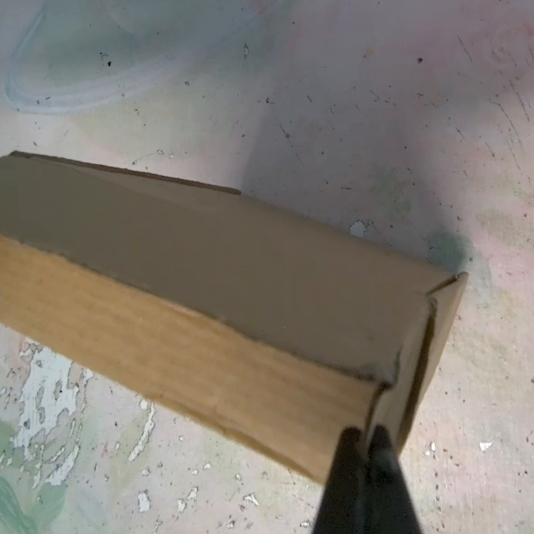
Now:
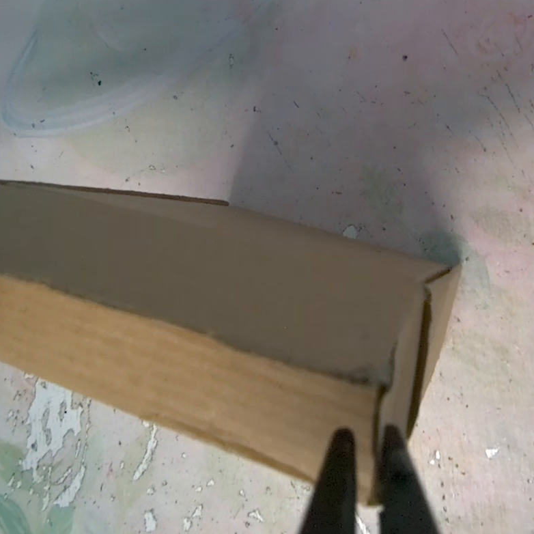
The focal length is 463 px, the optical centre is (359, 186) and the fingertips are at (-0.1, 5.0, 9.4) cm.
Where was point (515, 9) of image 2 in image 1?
[529, 21]
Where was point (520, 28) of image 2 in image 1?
out of view
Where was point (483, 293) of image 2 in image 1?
[485, 293]
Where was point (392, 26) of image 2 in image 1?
[409, 28]
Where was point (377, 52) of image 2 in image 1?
[393, 52]
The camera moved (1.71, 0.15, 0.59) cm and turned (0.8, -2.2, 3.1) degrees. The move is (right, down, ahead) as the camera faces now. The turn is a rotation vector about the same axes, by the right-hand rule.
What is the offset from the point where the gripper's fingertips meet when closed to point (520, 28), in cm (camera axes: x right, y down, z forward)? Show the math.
Same point in image 1: out of view, so can't triangulate
Estimated depth ≈ 26.7 cm
Right of the camera ≈ 9.3 cm
Down from the camera ≈ -8.6 cm
From the fingertips = (right, down, depth) − fingertips = (9.3, -8.6, 26.7) − (-0.1, 5.0, 9.4) = (9.4, -13.6, 17.3) cm
Is that point where the fingertips would close? no
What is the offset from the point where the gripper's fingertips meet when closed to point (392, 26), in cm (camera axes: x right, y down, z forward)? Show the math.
Same point in image 1: (409, 28)
Lens distortion: small
With the camera's turn undone = (409, 28) rotated by (-0.8, 2.2, -3.1) degrees = (418, 32)
Disparity in x = 418 − 392 = 26 px
Pixels from centre = 418 − 359 = 59 px
Depth = (focal length × move right − pixels from centre × move ahead) / disparity = (463 × 1.71 − 59 × 0.59) / 26 = (791.73 − 34.81) / 26 = 756.92 / 26 = 29.1 cm
Right of the camera ≈ 2.1 cm
Down from the camera ≈ -9.4 cm
From the fingertips = (right, down, depth) − fingertips = (2.1, -9.4, 29.1) − (-0.1, 5.0, 9.4) = (2.2, -14.4, 19.7) cm
Is that point where the fingertips would close? no
